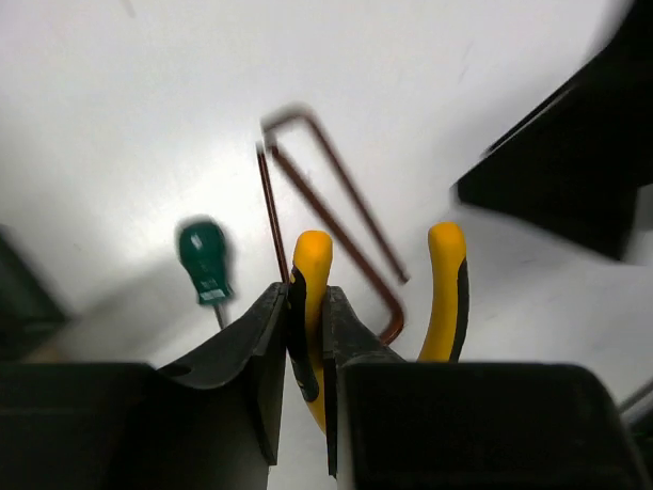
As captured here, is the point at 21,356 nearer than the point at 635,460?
No

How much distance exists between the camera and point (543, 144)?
155mm

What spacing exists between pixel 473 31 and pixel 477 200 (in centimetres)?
21.6

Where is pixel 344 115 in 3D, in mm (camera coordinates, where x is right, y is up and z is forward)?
(13, 99, 321)

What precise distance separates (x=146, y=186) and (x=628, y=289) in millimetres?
390

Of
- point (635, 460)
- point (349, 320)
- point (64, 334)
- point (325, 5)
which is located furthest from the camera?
point (325, 5)

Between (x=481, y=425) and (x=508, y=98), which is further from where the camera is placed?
(x=508, y=98)

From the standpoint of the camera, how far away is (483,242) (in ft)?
1.084

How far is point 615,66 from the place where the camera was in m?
0.123

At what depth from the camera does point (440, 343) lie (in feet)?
0.460

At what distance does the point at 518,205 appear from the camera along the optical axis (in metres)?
0.176

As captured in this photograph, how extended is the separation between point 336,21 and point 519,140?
0.718 feet

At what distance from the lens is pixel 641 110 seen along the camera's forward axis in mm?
126

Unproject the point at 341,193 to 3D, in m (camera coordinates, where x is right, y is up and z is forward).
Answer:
(0.012, 0.039, 0.319)

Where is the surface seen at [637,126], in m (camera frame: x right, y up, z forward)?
(0.096, 0.036, 0.129)

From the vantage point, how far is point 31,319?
155 millimetres

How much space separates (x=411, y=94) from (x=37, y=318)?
0.936ft

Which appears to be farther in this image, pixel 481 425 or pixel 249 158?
pixel 249 158

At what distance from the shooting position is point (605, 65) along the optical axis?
125 millimetres

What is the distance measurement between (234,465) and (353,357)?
3.0cm

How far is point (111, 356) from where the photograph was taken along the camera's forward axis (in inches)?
11.66

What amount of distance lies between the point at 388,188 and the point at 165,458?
0.969 ft

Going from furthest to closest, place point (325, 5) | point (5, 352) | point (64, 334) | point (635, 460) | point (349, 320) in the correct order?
point (325, 5) > point (64, 334) > point (5, 352) > point (349, 320) > point (635, 460)
